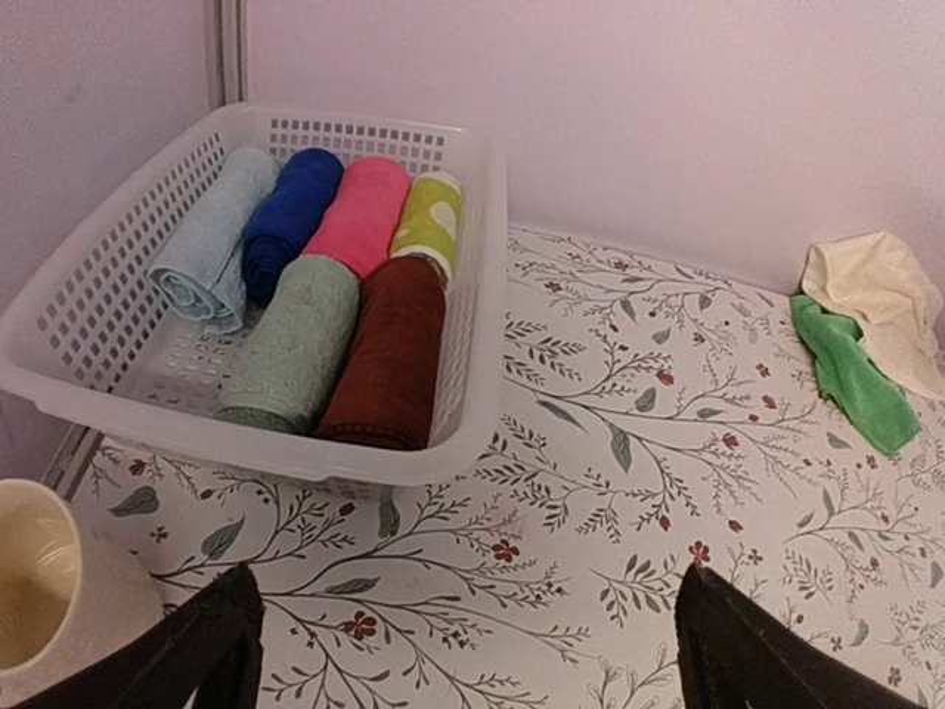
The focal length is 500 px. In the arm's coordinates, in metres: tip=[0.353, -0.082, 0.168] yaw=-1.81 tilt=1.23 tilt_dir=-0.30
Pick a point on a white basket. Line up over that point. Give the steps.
White basket: at (93, 346)
Where the gripper would land: (414, 685)
Error right in the image: about -0.217 m
Error up in the image: about 0.150 m
Image right, in the arm's axes = (cos(yaw), sin(yaw)) = (cos(-1.81), sin(-1.81)) = (-0.237, -0.972)
Image up, in the arm's axes = (-sin(yaw), cos(yaw)) = (0.972, -0.237)
Move = error right * image right + error up * image up = -0.217 * (-0.237, -0.972) + 0.150 * (0.972, -0.237) = (0.197, 0.175) m
Target = tip + move = (0.353, -0.082) + (0.197, 0.175) = (0.550, 0.093) m
Length of the move = sqrt(0.197^2 + 0.175^2) = 0.264 m
Lined up before moving (within 0.02 m)? 0.264 >= 0.02, so no
